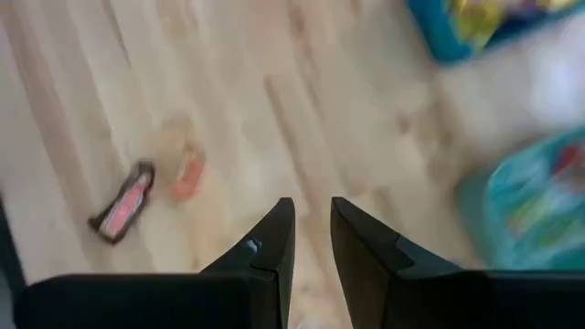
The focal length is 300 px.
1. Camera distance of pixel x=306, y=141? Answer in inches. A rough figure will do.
Roughly 13 in from the viewpoint.
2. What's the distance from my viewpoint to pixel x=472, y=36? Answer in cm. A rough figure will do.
Looks like 28 cm.
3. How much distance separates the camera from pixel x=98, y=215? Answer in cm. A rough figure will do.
I'd estimate 31 cm.
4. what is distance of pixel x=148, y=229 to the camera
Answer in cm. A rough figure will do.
Depth: 32 cm.
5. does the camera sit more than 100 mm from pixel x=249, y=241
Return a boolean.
False
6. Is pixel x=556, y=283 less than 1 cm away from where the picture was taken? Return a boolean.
False
